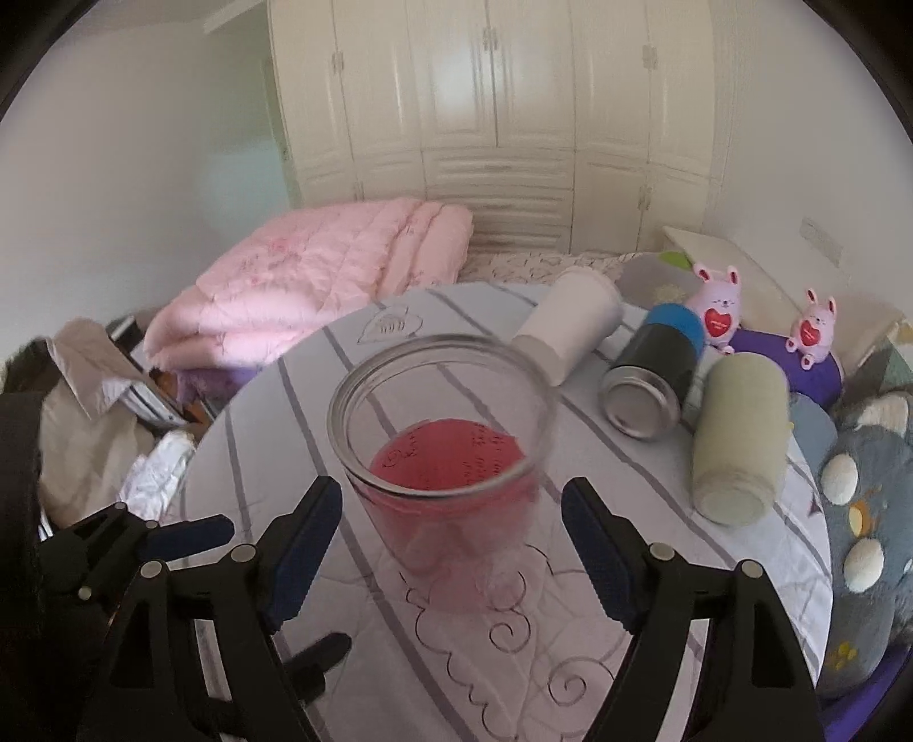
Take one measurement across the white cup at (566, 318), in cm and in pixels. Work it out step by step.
Real size ≈ 6.1 cm
Opposite edges: (543, 295), (596, 348)
Apparent size = √((596 - 543)² + (348 - 295)²) = 75 px
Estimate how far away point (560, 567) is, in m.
0.18
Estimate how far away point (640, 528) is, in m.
0.18
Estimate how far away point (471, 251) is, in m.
1.86
